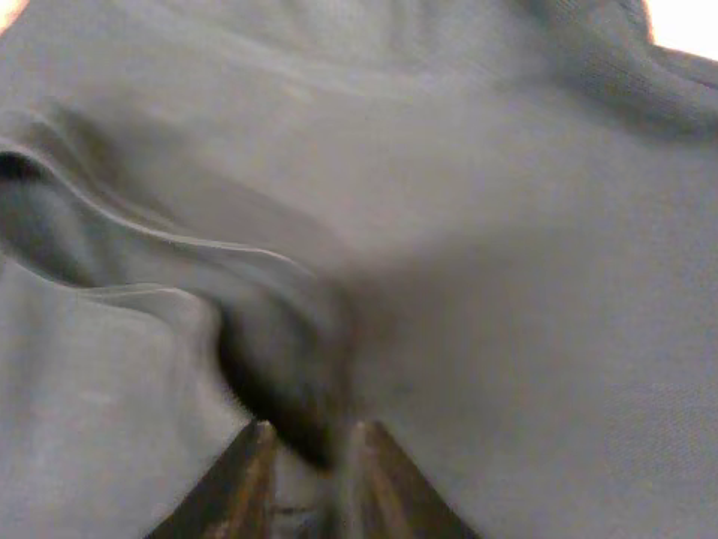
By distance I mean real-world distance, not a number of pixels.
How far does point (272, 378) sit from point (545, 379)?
7.8cm

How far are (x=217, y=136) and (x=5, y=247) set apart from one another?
7.9 centimetres

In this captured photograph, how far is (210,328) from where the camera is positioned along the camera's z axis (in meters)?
0.143

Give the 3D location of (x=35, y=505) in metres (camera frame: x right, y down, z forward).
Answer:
(-0.096, 0.070, 0.134)

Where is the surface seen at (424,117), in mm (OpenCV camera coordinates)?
(20, -48, 157)

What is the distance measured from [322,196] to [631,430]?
0.359ft

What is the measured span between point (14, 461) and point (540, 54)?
20.4cm

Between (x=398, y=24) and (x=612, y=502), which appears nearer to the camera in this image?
(x=612, y=502)

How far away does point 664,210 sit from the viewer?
0.483 feet

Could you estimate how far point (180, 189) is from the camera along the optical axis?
154mm

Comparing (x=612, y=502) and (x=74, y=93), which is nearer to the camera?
(x=612, y=502)

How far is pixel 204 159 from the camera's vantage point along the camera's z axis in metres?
0.155

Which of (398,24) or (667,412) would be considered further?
(398,24)

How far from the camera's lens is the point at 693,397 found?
139 mm

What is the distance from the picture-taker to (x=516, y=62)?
155 mm

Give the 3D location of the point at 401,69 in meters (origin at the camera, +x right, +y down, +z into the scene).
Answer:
(0.014, -0.065, 0.159)

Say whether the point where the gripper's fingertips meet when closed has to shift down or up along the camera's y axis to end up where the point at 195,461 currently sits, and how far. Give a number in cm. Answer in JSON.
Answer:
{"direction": "down", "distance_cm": 2.1}

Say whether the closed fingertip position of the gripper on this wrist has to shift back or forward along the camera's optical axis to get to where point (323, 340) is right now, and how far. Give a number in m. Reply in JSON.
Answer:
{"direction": "forward", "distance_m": 0.048}

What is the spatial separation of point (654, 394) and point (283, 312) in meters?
0.105

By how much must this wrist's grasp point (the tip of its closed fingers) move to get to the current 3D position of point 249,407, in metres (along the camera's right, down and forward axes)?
(-0.023, 0.007, 0.047)

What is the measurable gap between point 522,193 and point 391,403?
0.074m

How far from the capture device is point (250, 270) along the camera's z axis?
146 mm

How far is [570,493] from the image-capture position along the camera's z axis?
137 mm

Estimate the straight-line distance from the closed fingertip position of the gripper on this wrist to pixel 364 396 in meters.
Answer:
0.048

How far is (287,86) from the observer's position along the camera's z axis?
16.2 centimetres
